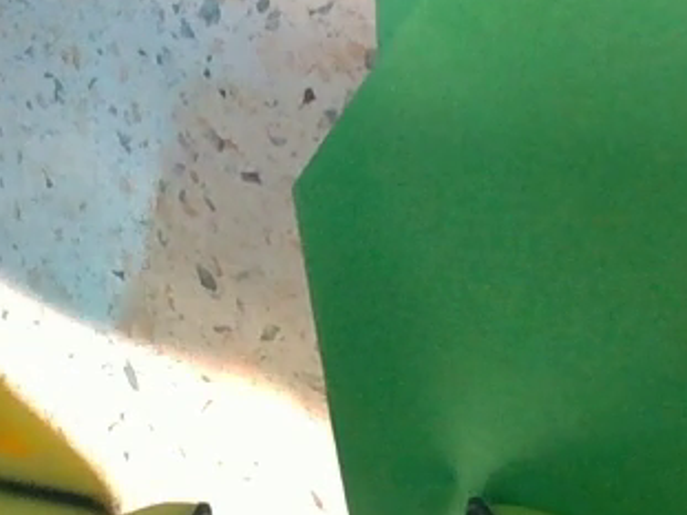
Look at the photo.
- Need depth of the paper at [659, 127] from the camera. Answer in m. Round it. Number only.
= 0.07
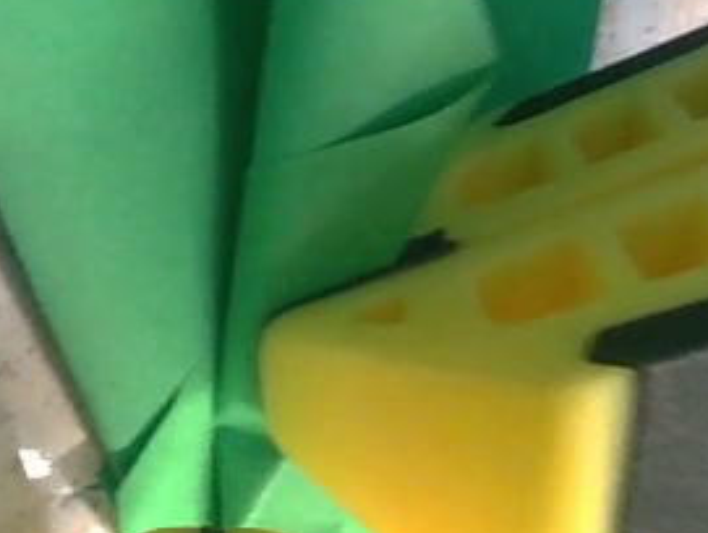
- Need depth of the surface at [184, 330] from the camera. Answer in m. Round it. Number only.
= 0.10
